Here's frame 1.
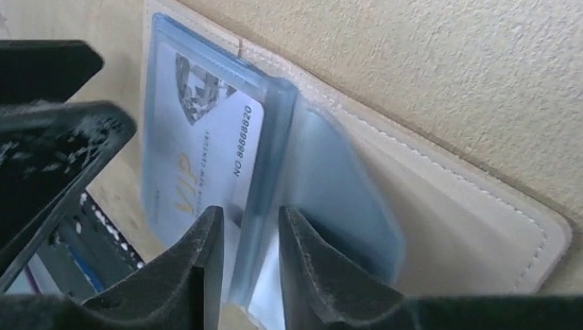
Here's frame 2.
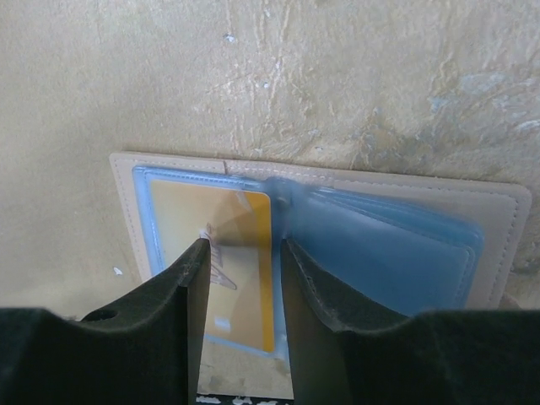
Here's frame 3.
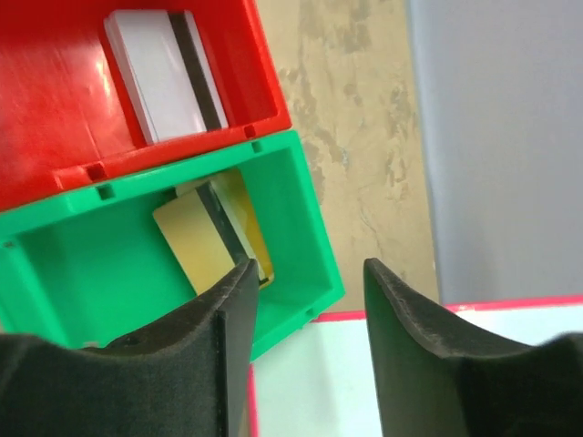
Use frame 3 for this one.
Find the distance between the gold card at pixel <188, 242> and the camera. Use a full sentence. The depth of the gold card at pixel <188, 242> is 27.7 cm.
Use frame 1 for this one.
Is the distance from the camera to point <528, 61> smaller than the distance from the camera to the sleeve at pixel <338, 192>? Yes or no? yes
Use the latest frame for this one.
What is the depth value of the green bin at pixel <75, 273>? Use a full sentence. From the lens, the green bin at pixel <75, 273> is about 24.4 cm away.
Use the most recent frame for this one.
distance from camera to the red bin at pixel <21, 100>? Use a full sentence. Relative to the camera, the red bin at pixel <21, 100> sits at a depth of 23.4 cm.
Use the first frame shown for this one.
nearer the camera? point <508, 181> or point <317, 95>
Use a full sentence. Point <508, 181> and point <317, 95> differ in depth, and the closer of them is point <508, 181>.
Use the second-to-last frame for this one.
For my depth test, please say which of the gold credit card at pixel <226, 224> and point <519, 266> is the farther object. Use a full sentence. Of the two, the gold credit card at pixel <226, 224> and point <519, 266>, the farther is the gold credit card at pixel <226, 224>.
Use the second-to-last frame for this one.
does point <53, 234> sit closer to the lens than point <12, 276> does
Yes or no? yes
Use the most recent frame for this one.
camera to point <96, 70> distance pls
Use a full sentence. The distance from the camera to point <96, 70> comes out to 25.8 cm.
